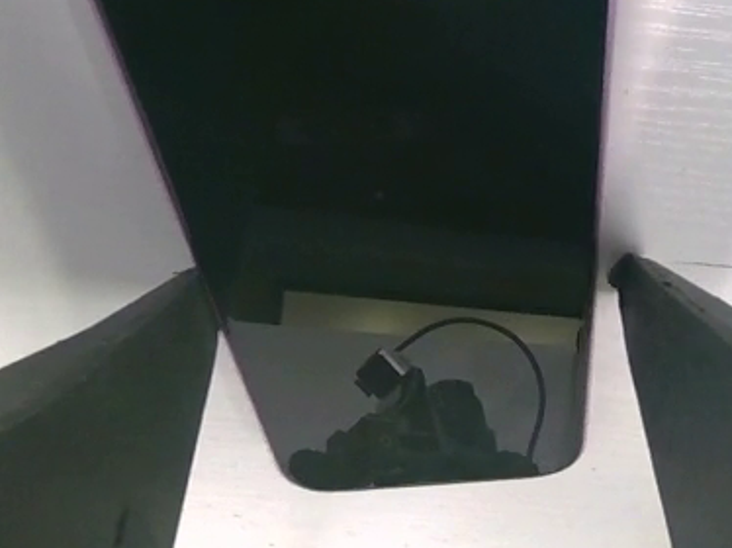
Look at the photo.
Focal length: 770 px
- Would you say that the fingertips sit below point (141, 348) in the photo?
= no
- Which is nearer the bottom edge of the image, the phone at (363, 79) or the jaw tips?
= the jaw tips
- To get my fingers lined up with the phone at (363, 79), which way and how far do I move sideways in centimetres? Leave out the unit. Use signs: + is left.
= 0.8
